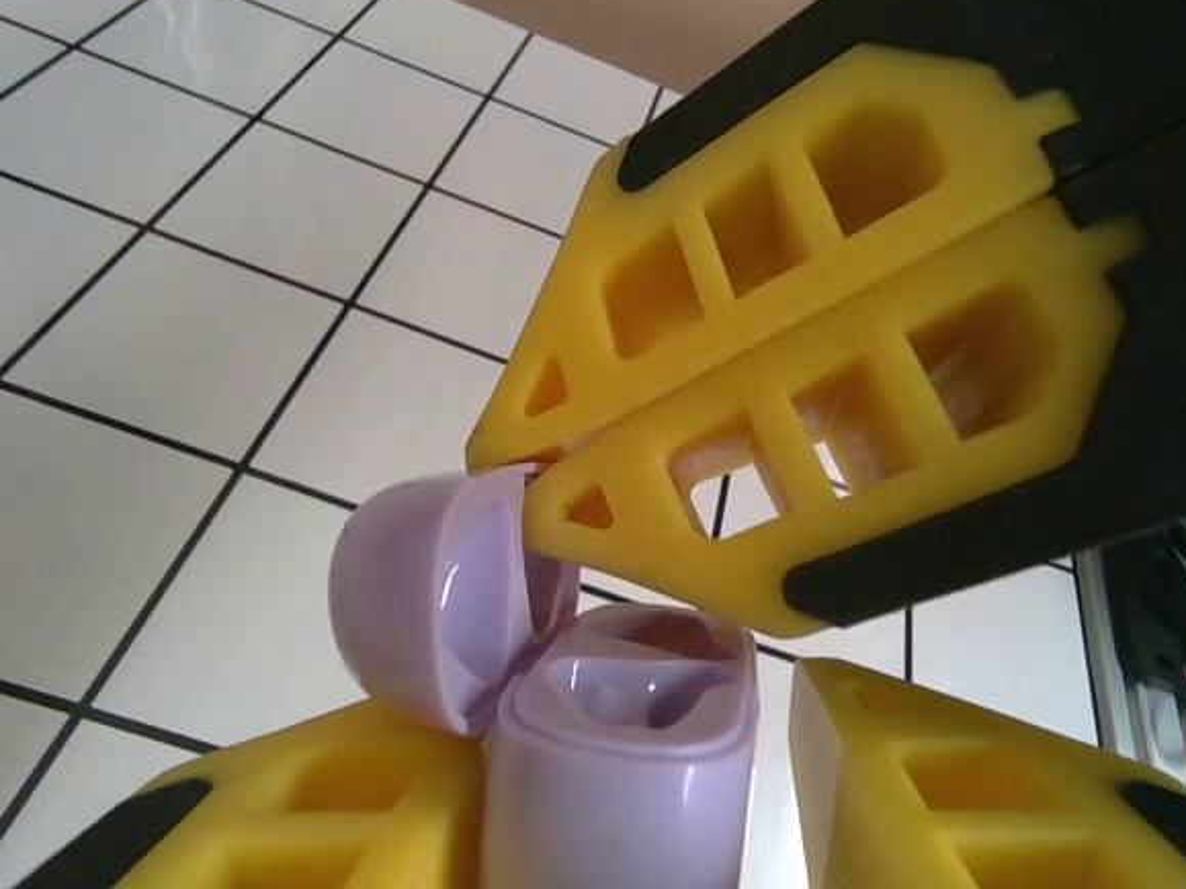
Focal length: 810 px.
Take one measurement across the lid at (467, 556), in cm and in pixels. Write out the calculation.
Physical size ≈ 2.5 cm
Edges: (365, 691), (528, 478)
Size in pixels = √((528 − 365)² + (691 − 478)²) = 268 px
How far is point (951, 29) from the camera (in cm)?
6.6
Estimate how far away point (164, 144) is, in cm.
41.2
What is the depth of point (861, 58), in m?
0.070
